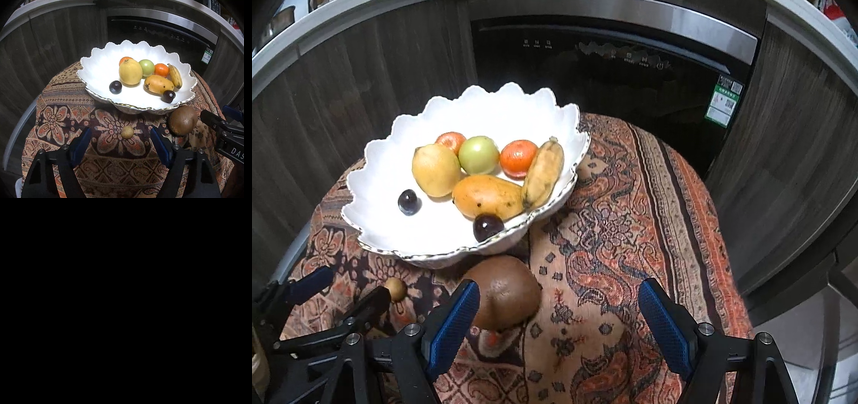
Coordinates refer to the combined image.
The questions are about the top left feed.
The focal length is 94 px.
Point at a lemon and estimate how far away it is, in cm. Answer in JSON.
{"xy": [130, 71], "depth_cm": 18.7}
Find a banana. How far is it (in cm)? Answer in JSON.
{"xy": [175, 75], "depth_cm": 19.7}
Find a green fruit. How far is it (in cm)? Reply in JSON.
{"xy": [146, 67], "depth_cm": 21.5}
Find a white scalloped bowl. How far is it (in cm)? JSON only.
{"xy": [97, 71], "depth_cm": 23.0}
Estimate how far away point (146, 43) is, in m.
0.274
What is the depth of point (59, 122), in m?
0.168
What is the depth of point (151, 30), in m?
0.338
